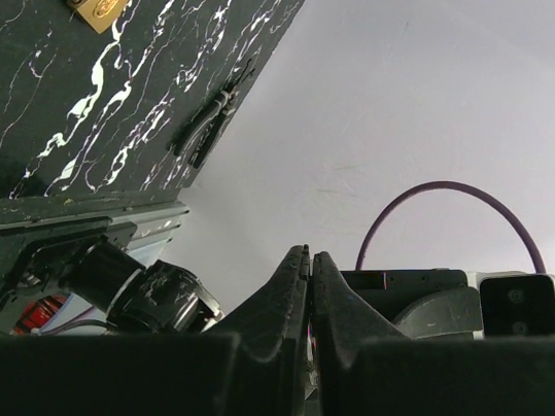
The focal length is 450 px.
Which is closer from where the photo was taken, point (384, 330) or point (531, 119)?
point (384, 330)

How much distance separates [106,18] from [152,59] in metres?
0.103

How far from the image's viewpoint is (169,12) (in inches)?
14.51

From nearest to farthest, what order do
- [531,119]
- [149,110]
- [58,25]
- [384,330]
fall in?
1. [384,330]
2. [58,25]
3. [149,110]
4. [531,119]

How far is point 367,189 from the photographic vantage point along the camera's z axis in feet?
2.368

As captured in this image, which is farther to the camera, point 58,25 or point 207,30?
point 207,30

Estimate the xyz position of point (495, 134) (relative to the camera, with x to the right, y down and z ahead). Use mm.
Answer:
(353, -119, 688)

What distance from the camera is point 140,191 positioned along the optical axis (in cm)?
54.4

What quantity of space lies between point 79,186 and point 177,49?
152 mm

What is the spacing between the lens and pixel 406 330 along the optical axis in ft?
0.687

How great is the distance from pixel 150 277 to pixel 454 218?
1.583 ft

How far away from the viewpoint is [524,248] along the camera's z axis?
2.257 ft

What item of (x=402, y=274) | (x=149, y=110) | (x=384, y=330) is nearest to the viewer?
(x=384, y=330)

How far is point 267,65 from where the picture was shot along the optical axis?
73.0 centimetres

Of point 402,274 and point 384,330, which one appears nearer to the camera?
point 384,330

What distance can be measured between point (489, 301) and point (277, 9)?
1.585 feet

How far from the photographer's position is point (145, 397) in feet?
0.107

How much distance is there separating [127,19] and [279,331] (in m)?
0.308

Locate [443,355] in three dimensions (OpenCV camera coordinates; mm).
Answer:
(13, 11, 33)

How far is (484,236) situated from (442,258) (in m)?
0.078

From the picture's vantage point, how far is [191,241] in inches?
30.32

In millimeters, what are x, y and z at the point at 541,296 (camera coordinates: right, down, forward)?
(145, 48, 231)

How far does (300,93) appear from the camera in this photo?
0.726 meters
